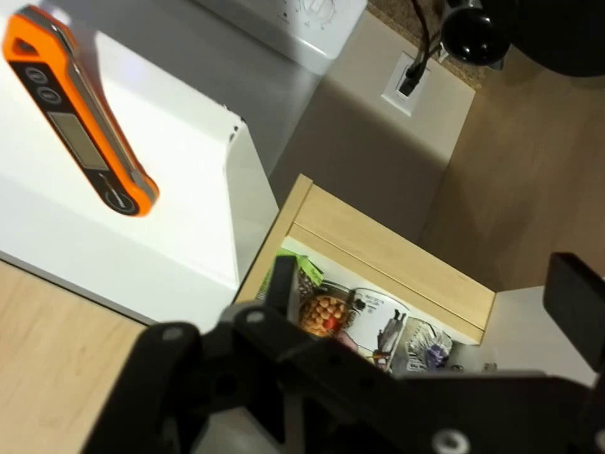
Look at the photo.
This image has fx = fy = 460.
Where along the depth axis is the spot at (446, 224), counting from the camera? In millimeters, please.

811 mm, roughly.

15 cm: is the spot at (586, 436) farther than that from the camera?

no

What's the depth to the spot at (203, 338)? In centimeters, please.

11.5 cm from the camera.

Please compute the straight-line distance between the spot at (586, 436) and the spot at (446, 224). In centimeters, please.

77.3 cm

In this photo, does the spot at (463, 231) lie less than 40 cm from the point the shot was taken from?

no

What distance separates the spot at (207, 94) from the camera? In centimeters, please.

Looks like 79.7 cm.

